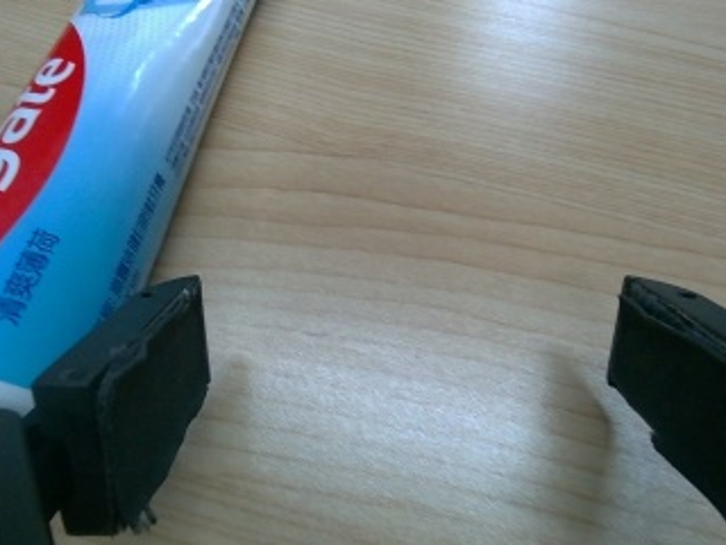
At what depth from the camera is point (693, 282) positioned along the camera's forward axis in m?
0.123

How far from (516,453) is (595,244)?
5.9 centimetres

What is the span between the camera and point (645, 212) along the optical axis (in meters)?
0.133

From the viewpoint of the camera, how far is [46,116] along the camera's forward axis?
103 mm

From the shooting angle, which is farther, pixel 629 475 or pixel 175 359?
pixel 629 475

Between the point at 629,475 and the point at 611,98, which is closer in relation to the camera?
the point at 629,475

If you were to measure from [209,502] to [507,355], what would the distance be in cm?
7.1

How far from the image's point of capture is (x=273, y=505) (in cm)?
9.9

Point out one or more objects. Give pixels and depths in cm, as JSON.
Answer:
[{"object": "tube", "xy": [64, 194], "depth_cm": 9.5}]

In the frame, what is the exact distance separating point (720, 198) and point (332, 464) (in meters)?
0.126

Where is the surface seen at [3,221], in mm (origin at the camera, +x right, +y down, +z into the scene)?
(-65, -9, 88)

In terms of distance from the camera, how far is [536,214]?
0.133m

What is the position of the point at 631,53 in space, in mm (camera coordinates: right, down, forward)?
(90, -74, 164)

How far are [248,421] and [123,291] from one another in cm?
3.8

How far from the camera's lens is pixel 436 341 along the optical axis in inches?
4.55

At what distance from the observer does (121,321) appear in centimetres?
7.2

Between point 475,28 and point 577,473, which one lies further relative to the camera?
point 475,28

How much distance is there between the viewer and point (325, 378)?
0.365ft
